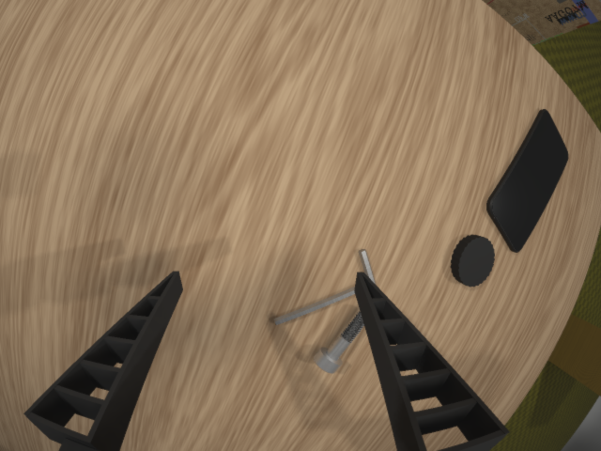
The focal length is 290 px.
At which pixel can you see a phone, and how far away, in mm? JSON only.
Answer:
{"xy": [528, 182], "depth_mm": 234}

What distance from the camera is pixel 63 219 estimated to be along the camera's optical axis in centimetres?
18.7

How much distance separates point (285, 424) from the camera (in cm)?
24.5

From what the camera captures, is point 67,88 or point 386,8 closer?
point 67,88

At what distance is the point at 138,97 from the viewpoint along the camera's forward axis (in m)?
0.183

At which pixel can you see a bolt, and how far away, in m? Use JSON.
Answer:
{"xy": [340, 345], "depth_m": 0.219}

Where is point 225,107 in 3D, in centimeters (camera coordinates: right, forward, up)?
(-5.3, 19.5, 8.5)

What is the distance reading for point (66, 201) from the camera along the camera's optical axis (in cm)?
18.5

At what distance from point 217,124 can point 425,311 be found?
0.237m

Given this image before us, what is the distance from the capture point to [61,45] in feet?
0.527

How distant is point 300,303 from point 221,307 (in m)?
0.063

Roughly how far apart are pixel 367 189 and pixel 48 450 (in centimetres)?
54.6

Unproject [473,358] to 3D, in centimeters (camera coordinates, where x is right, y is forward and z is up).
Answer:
(19.8, 26.8, -15.0)

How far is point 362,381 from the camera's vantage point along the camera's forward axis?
9.76 inches

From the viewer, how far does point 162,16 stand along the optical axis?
0.174 meters

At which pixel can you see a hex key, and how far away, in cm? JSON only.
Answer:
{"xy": [331, 299], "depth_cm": 22.3}

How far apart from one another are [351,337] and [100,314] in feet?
0.702

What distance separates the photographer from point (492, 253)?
23.3 centimetres

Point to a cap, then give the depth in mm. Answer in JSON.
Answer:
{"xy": [472, 260], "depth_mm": 230}
